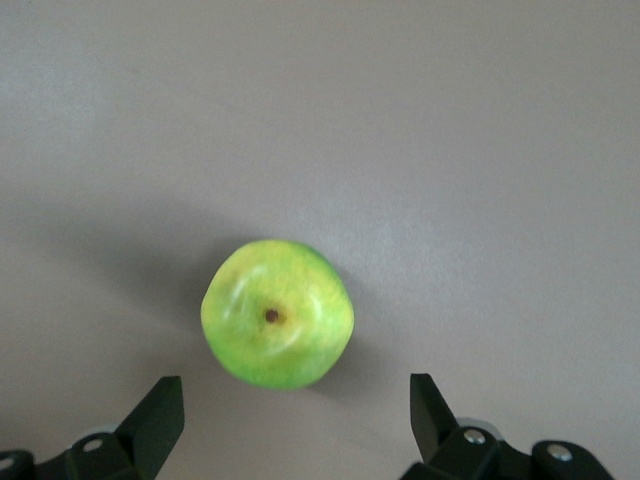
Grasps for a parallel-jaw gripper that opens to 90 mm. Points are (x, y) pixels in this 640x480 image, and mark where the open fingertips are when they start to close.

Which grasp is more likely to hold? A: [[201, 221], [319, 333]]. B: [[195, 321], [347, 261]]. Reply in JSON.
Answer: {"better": "B", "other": "finger_hits_object"}

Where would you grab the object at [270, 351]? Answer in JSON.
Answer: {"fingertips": [[205, 269], [355, 350]]}

